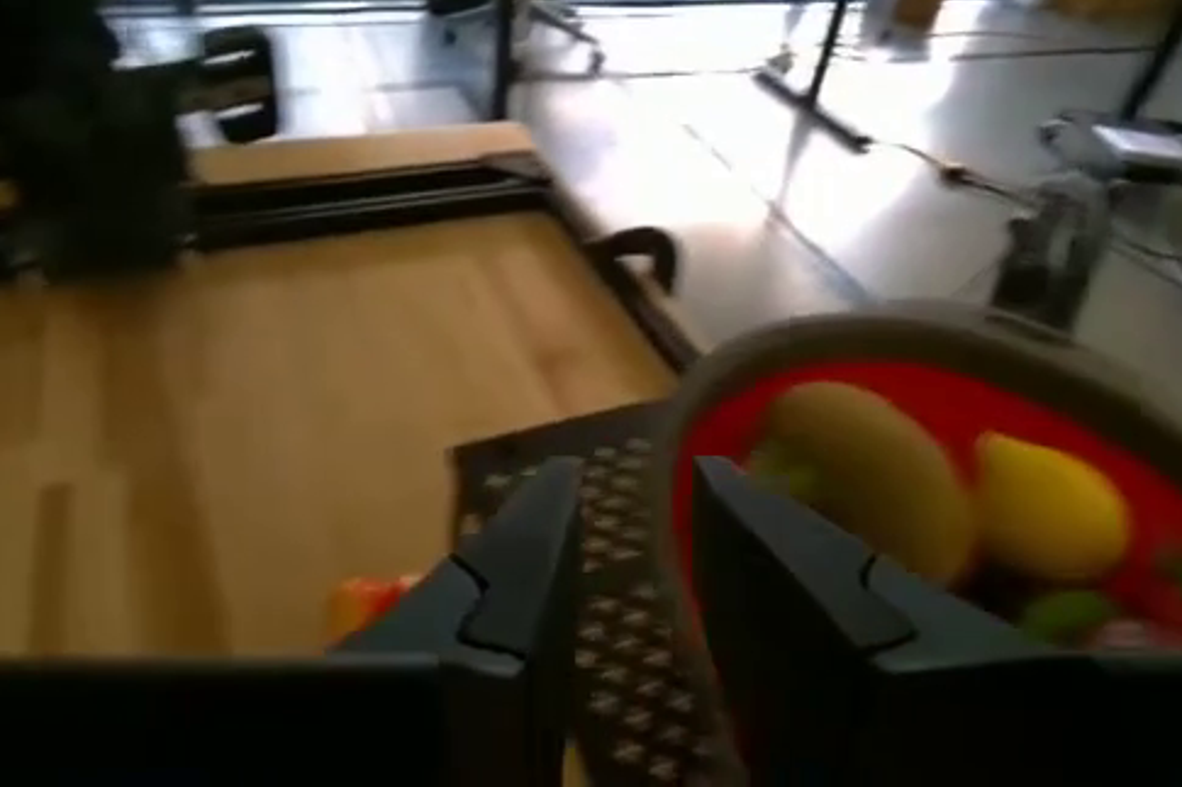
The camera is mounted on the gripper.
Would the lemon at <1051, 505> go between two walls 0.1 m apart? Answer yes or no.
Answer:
Yes
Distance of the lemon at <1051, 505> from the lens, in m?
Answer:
0.24 m
